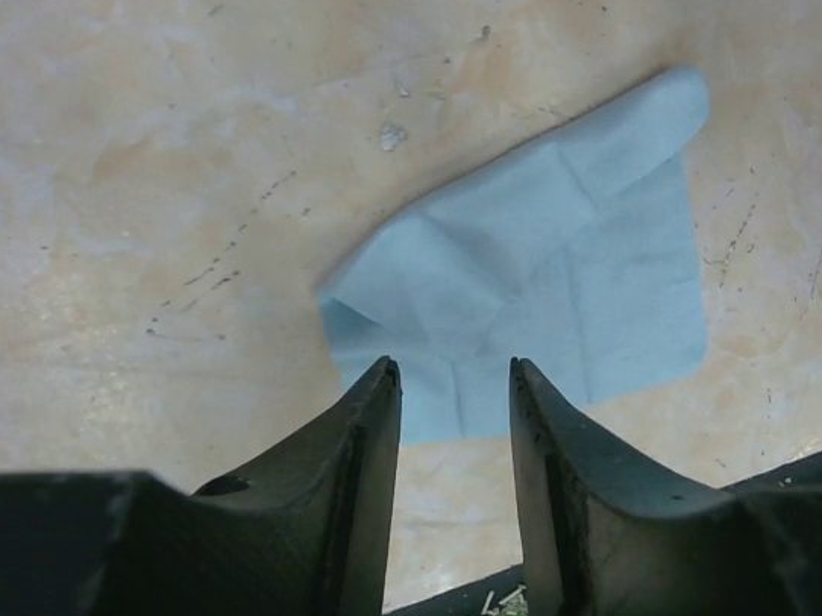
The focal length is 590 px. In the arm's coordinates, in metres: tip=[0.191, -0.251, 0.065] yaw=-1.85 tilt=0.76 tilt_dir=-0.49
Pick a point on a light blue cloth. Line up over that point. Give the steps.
Light blue cloth: pixel (554, 258)
Going straight down, the gripper lands at: (428, 335)
Offset right in the image ≈ 0.044 m
Offset up in the image ≈ 0.026 m
Image right, in the arm's axes = (cos(yaw), sin(yaw)) = (cos(-1.85), sin(-1.85)) = (-0.276, -0.961)
Image up, in the arm's axes = (-sin(yaw), cos(yaw)) = (0.961, -0.276)
Move = offset right * image right + offset up * image up = 0.044 * (-0.276, -0.961) + 0.026 * (0.961, -0.276) = (0.013, -0.049) m
New position = tip + move = (0.191, -0.251) + (0.013, -0.049) = (0.204, -0.300) m
Length of the move = sqrt(0.013^2 + (-0.049)^2) = 0.051 m
Already lined up (within 0.02 m)? 0.051 >= 0.02, so no
